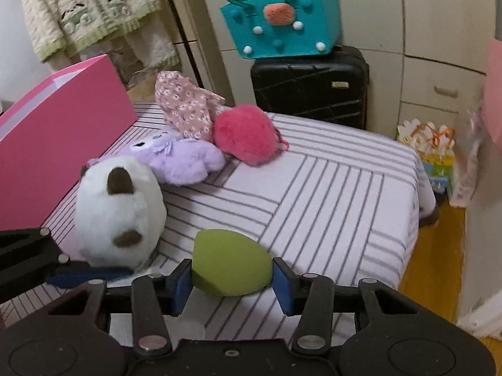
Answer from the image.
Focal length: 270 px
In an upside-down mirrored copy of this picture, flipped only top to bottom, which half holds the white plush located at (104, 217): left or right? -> left
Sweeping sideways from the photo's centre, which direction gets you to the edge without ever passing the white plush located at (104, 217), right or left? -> right
